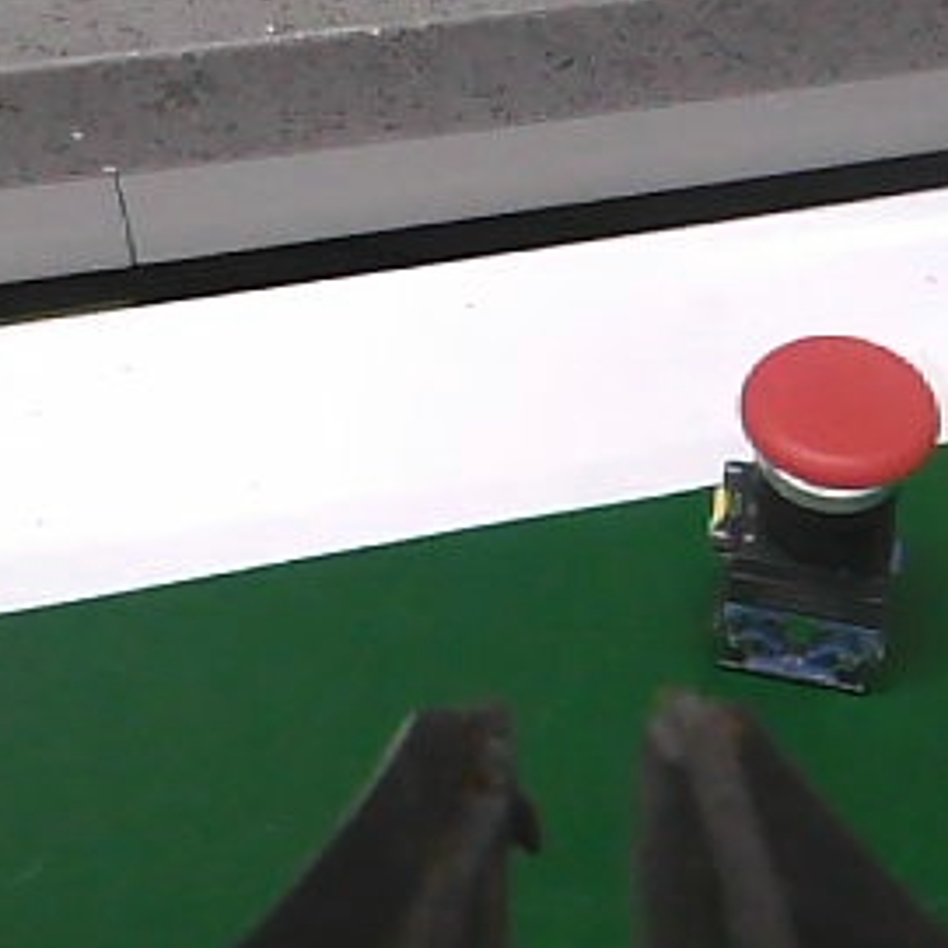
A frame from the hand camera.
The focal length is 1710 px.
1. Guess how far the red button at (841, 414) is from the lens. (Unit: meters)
The camera sees the red button at (841, 414) at a depth of 0.33 meters.
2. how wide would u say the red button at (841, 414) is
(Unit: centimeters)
For the red button at (841, 414), the width is 4 centimeters.
